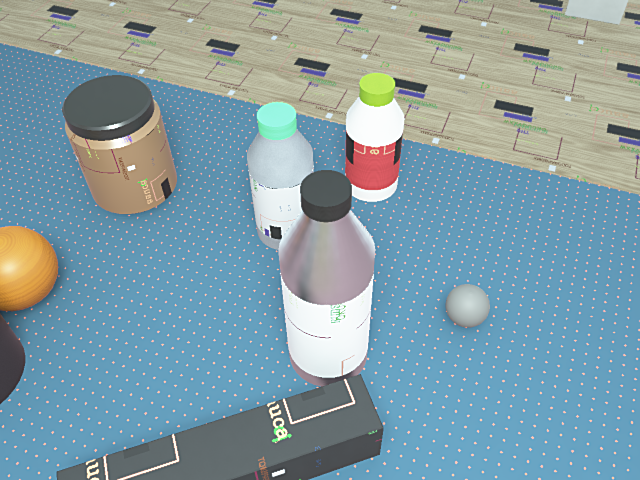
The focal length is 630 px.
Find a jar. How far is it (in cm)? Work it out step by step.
Position in the image: (120, 143)
Edges: (95, 78), (149, 208)
Size in the image = √((149 − 95)² + (208 − 78)²) = 141 px
Real size ≈ 12.5 cm
Depth = focal length × real size / size in the image = 630 × 12.5 / 141 = 55.9 cm
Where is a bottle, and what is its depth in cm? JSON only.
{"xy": [277, 171], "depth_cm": 50.0}
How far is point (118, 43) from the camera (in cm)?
240.9
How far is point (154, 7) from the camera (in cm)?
257.4
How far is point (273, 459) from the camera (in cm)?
40.1
